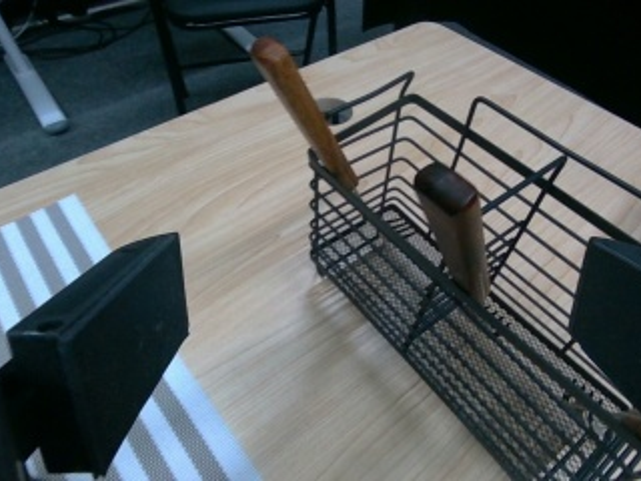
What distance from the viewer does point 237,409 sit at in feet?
0.877

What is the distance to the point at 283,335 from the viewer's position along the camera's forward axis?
298 mm

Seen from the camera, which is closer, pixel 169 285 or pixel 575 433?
pixel 169 285

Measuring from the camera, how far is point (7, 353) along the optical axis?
0.949ft

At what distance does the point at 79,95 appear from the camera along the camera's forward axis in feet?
4.950

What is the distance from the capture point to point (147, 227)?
35.7 centimetres

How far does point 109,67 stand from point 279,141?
1.495 meters

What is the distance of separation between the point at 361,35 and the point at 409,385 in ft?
5.685

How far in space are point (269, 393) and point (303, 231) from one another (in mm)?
134

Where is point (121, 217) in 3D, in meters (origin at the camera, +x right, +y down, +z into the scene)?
(-0.163, -0.019, 0.364)

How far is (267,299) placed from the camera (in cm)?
31.6

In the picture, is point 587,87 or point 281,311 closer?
point 281,311

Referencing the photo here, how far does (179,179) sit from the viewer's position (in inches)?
15.44

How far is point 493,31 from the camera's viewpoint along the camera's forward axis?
1455 mm

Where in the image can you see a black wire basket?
(483, 341)

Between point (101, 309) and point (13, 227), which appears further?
point (13, 227)

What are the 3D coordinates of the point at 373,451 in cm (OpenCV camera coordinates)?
(3.1, 12.4, 25.3)

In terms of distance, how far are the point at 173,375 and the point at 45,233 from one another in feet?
0.557
